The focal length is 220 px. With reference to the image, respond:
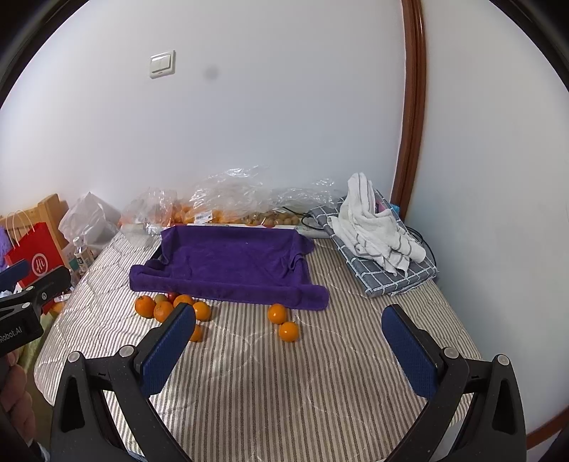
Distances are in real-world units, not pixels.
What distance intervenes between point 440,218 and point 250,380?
0.614m

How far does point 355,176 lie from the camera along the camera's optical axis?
0.549m

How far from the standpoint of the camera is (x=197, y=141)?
574mm

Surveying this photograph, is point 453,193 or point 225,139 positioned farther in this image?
point 225,139

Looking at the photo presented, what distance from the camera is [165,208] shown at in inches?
22.23

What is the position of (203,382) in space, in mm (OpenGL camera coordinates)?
(-120, -199, -245)

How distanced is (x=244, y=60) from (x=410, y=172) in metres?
0.629

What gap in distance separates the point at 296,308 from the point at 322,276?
109 millimetres

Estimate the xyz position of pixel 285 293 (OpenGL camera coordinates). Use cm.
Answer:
(-0.5, -9.0, -37.4)

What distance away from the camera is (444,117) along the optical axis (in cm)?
43.0

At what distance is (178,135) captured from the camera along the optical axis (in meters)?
0.555

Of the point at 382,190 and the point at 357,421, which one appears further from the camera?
the point at 382,190

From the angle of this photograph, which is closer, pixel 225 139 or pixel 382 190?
pixel 225 139

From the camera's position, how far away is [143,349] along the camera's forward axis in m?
0.063

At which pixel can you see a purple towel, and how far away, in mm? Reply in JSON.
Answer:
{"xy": [231, 265], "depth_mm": 467}

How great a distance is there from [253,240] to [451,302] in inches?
22.13

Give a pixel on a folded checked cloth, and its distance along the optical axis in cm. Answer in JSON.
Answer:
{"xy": [377, 230], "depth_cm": 45.4}

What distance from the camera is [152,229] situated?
53.6 cm

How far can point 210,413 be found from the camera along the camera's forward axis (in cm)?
20.8
